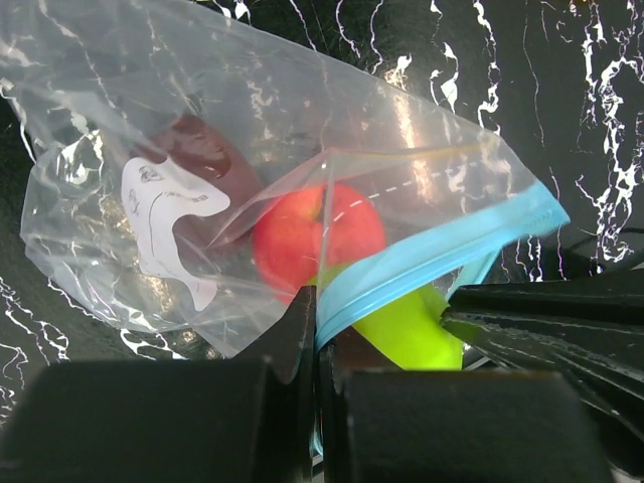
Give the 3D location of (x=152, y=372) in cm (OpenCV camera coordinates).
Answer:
(-1.7, 1.2, 3.8)

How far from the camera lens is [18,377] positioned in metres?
0.282

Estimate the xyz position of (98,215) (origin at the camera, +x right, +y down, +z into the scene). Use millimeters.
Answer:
(-154, -20, 266)

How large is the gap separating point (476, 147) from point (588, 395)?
0.839ft

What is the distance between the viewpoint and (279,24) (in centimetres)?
26.8

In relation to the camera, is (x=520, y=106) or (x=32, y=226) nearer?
(x=32, y=226)

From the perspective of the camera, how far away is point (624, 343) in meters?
0.111

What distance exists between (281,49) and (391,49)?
8.5 cm

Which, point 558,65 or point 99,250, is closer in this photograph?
point 99,250

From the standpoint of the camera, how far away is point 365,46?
0.289 m

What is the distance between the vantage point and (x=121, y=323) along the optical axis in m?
0.293

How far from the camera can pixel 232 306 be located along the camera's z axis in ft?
0.983

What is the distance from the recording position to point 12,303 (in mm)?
267

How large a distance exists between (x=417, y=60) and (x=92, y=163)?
24.8cm

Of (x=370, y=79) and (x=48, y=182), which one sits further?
(x=370, y=79)

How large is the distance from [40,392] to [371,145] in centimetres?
29.3

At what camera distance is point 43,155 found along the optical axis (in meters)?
0.248

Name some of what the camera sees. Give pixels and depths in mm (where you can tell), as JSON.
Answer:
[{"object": "bright red round fruit", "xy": [312, 236]}, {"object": "clear crinkly plastic bag", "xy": [151, 121]}, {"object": "dark maroon round fruit", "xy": [206, 161], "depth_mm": 274}]
